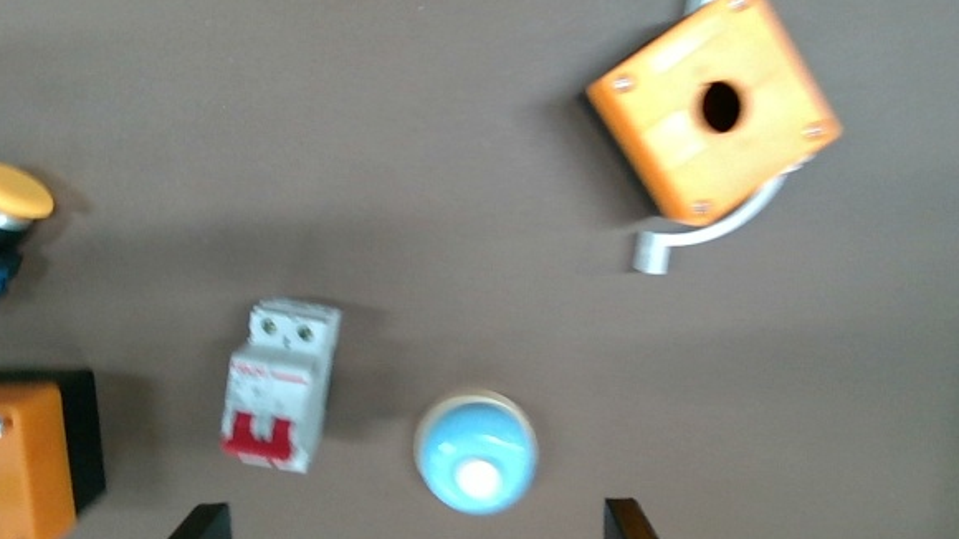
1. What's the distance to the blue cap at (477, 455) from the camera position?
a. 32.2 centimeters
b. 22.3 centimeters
a
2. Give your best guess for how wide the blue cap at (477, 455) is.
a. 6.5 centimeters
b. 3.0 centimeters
a
